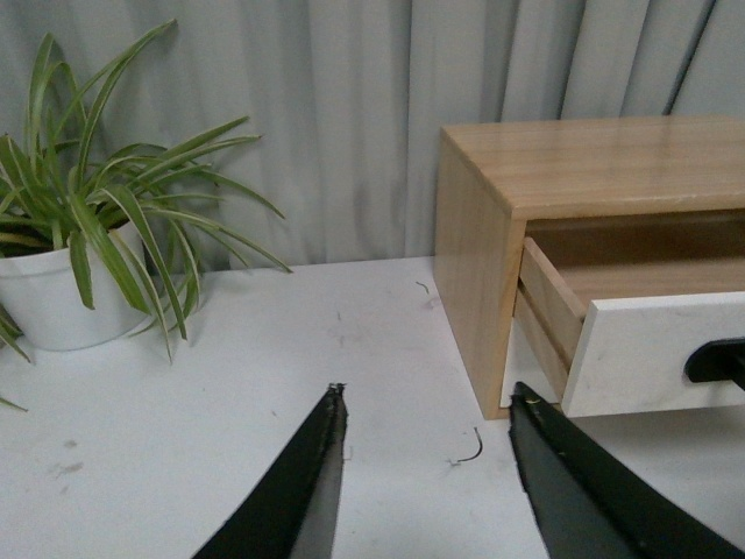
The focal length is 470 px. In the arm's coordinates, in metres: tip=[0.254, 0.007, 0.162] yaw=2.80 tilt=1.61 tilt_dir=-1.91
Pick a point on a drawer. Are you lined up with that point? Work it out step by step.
Drawer: at (652, 351)
Spot straight below the gripper: below the image
Gap right in the image ~ 0.142 m
Gap up in the image ~ 0.122 m
Image right, in the arm's axes = (cos(yaw), sin(yaw)) = (cos(2.80), sin(2.80)) = (-0.942, 0.335)
Image up, in the arm's axes = (-sin(yaw), cos(yaw)) = (-0.335, -0.942)
Move = gap right * image right + gap up * image up = 0.142 * (-0.942, 0.335) + 0.122 * (-0.335, -0.942) = (-0.175, -0.067) m
Goal = tip + move = (0.254, 0.007) + (-0.175, -0.067) = (0.079, -0.060) m
Length of the move = sqrt((-0.175)**2 + (-0.067)**2) = 0.187 m
Lined up (within 0.02 m)? 0.187 >= 0.02, so no
